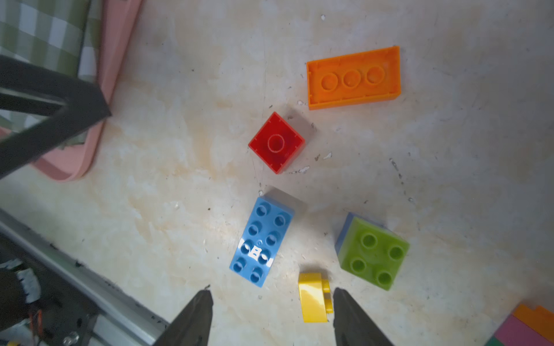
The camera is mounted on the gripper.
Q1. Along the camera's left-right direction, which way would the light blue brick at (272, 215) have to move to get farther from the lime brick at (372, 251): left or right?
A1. Left.

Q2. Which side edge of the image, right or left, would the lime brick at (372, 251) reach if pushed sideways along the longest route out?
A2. Left.

